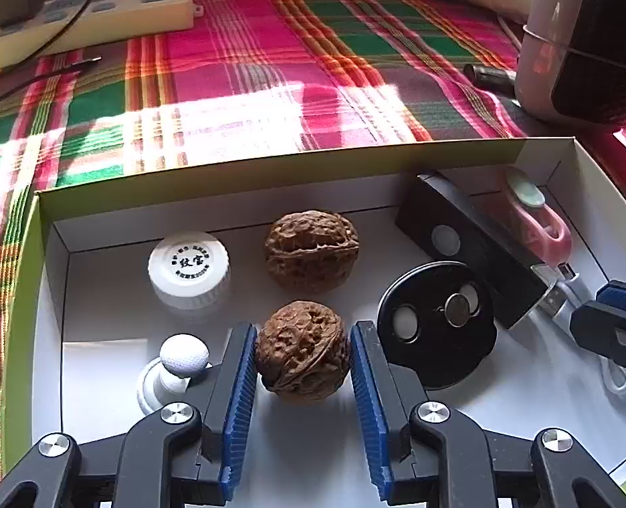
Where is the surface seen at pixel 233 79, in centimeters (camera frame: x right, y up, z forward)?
(-4.8, 10.5, 23.0)

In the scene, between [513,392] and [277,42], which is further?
[277,42]

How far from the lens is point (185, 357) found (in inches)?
3.83

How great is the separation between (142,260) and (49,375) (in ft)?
0.190

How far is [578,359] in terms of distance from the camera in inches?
5.59

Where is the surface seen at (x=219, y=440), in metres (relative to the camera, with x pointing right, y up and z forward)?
(-0.018, -0.037, 0.074)

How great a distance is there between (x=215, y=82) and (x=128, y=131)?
0.209 feet

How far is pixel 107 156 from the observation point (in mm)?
182

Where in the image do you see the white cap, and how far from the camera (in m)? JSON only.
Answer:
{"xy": [190, 268], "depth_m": 0.128}

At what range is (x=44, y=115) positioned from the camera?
0.200m

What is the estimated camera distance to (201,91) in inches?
8.66

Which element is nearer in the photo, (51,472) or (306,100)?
(51,472)

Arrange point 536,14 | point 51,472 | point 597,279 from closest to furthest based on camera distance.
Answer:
point 51,472 → point 597,279 → point 536,14

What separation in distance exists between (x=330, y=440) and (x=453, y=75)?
26.0 cm

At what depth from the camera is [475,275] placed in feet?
0.446

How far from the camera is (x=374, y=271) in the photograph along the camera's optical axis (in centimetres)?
15.8

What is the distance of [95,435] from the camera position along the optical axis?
0.355ft

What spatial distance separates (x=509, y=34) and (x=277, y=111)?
0.993 ft

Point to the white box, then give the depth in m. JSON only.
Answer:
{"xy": [437, 160], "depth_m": 0.161}

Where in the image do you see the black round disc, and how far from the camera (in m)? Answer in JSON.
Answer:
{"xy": [437, 323], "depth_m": 0.127}
